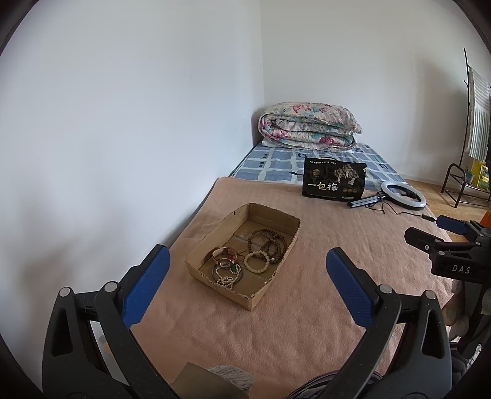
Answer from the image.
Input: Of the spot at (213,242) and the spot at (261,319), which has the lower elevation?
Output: spot at (261,319)
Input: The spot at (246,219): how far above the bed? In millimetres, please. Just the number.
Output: 15
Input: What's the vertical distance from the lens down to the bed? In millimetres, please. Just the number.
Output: 360
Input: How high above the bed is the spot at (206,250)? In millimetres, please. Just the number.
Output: 34
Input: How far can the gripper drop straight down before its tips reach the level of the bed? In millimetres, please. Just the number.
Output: 265
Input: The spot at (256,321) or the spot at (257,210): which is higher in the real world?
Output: spot at (257,210)
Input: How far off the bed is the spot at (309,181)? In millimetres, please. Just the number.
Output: 61
